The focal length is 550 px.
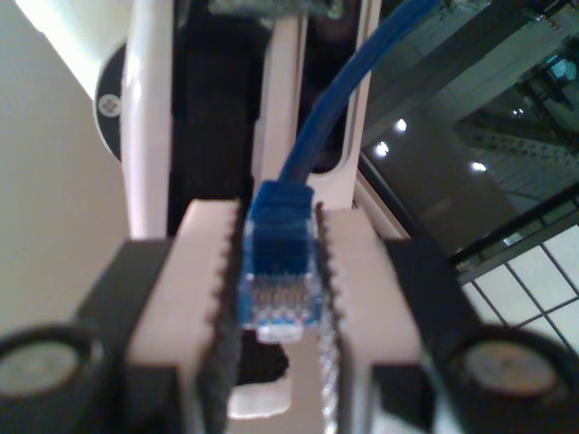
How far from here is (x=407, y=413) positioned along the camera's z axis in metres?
0.065

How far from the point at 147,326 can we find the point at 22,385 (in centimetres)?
1.7

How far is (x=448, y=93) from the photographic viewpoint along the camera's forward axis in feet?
9.811

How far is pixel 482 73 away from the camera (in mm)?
2852

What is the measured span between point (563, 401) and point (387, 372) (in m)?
0.021

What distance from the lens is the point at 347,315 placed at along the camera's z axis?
8.4cm

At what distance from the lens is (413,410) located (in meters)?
0.068

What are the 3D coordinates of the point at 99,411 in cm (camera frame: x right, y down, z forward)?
(-2.3, 2.3, 6.8)

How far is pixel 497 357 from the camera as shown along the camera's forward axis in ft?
0.235

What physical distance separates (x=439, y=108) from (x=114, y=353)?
3.191m

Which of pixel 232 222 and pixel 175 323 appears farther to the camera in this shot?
pixel 232 222

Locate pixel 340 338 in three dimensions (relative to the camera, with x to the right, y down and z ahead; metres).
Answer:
(0.008, 0.017, 0.079)

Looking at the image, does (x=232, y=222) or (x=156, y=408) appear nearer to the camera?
(x=156, y=408)

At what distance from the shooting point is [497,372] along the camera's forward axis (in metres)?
0.070

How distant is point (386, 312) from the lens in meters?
0.084

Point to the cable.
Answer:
[335, 100]
